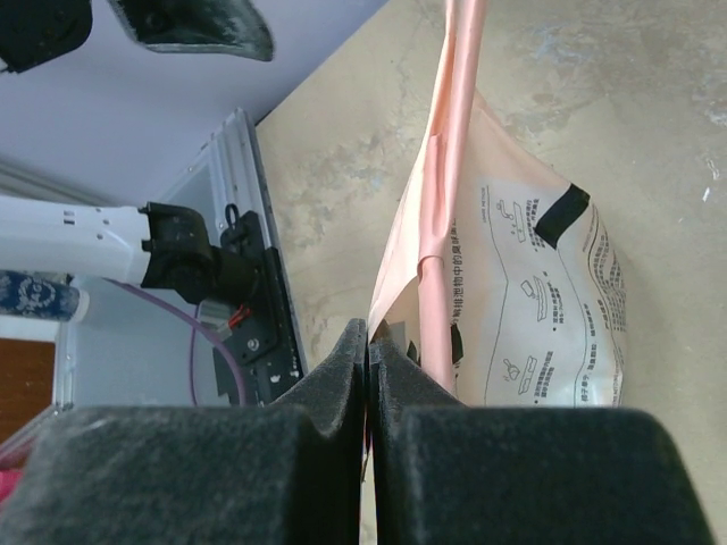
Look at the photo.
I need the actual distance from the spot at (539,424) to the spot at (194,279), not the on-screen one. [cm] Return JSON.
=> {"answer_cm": 47.6}
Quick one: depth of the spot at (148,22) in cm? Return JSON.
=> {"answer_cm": 18.3}
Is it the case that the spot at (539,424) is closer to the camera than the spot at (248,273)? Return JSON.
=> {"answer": true}
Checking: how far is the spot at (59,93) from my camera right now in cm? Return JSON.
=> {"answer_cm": 58.0}
